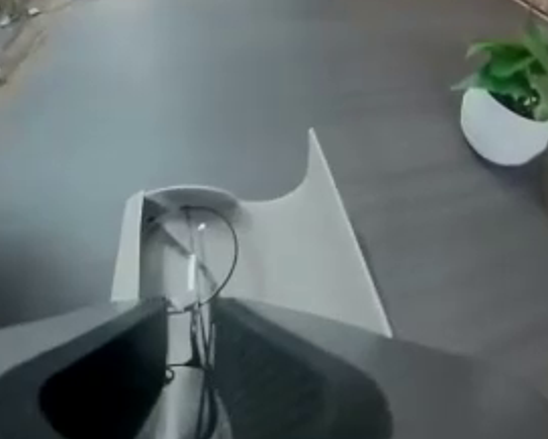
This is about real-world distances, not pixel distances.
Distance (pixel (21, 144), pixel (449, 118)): 34cm.
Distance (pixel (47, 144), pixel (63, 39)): 23cm.
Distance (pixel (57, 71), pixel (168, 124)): 18cm.
